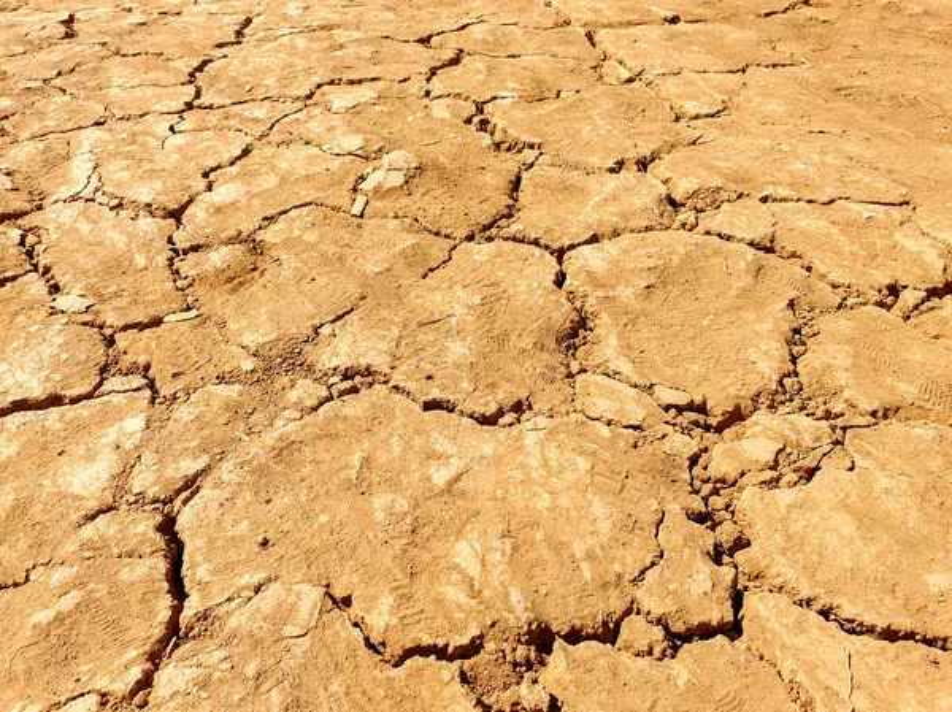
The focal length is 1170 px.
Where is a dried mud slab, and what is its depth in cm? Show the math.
Location: (437, 522)
Edges: (180, 522), (689, 503)
Apparent span = √((689 − 180)² + (522 − 503)²) = 509 px
True span ≈ 40.0 cm
Depth = focal length × true span / apparent span = 1170 × 40.0 / 509 = 91.9 cm
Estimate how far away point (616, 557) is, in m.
0.890
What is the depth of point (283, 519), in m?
0.921
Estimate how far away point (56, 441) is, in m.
0.989
